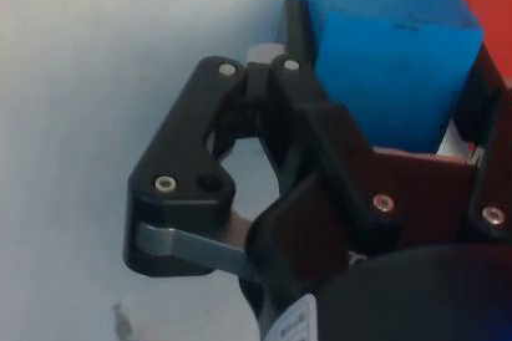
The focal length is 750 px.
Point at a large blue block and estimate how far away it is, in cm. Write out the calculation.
Location: (398, 36)
Edges: (315, 40), (470, 64)
Size in the image = √((470 − 315)² + (64 − 40)²) = 157 px
Real size ≈ 4.3 cm
Distance from the camera = focal length × real size ÷ size in the image = 750 × 4.3 ÷ 157 = 20.5 cm
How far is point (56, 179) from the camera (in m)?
0.303
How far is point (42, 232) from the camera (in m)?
0.317
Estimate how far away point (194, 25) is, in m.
0.272
